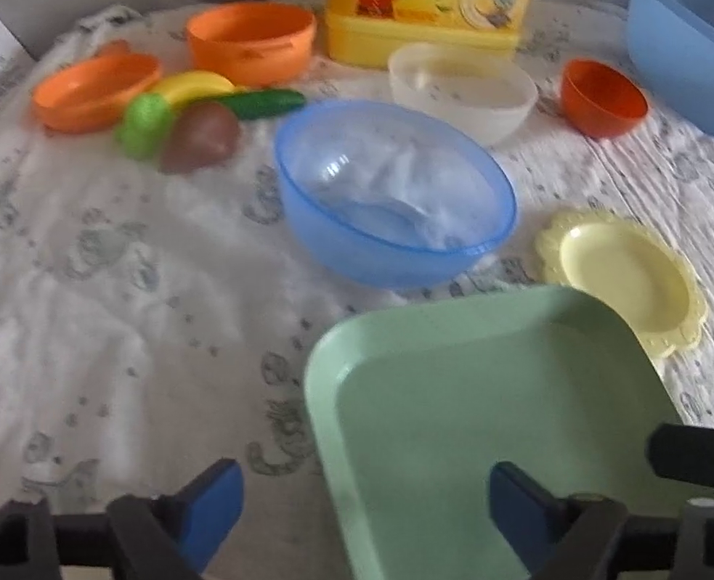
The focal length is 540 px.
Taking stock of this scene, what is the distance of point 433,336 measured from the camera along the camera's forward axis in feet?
0.69

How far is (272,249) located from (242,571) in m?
0.14

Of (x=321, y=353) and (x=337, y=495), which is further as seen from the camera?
(x=321, y=353)

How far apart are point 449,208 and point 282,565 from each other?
0.626ft

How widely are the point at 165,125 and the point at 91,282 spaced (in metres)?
0.11

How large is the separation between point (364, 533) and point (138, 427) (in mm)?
92

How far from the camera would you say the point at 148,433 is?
0.18 m

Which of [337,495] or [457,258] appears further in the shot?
[457,258]

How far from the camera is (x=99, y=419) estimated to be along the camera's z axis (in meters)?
0.18

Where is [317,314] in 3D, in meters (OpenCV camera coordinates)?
(-0.017, 0.010, 0.224)

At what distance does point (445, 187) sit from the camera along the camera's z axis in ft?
0.93

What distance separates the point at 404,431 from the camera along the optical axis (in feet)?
0.62

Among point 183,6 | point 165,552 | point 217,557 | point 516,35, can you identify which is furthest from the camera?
point 183,6

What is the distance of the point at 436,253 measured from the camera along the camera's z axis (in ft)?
0.63

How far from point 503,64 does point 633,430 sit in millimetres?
248

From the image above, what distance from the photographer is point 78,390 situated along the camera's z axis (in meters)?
0.19

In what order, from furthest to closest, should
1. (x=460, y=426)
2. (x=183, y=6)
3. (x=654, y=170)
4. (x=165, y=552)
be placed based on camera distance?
(x=183, y=6), (x=654, y=170), (x=460, y=426), (x=165, y=552)

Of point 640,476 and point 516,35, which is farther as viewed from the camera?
point 516,35

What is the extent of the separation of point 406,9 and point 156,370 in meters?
0.29

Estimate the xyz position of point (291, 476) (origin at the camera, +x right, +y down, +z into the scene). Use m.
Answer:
(-0.023, 0.064, 0.178)

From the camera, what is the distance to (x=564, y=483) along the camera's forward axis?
173mm

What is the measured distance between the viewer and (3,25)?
1.473 ft

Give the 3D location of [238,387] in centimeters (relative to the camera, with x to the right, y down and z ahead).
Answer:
(-4.5, 3.7, 20.0)
